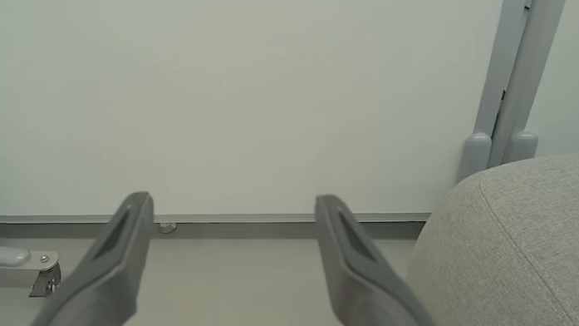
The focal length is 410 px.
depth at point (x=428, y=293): 42.6 cm
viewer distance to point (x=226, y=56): 62.6 cm
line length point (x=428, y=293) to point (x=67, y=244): 72.8 cm
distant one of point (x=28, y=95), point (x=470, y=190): point (x=28, y=95)
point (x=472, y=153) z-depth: 70.6 cm
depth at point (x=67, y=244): 81.3 cm
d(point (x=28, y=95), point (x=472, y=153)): 74.9 cm
